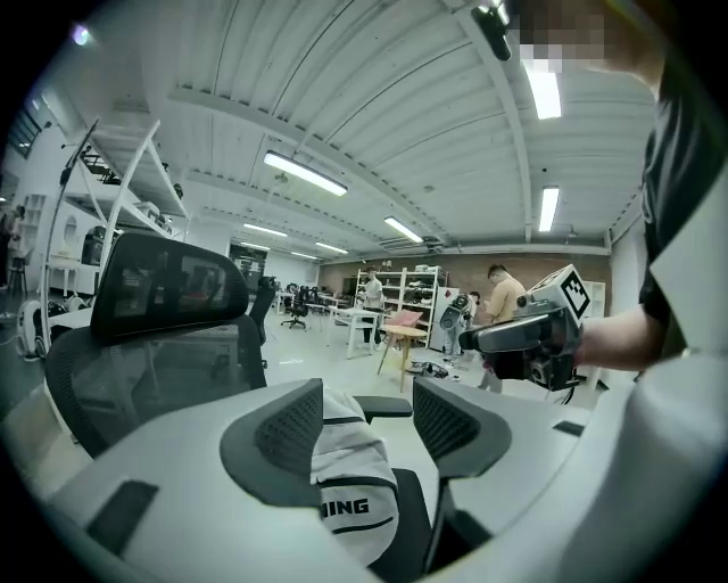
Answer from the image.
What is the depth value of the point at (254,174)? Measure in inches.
94in

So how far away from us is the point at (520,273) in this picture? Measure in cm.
303cm

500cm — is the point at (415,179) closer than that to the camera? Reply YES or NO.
YES

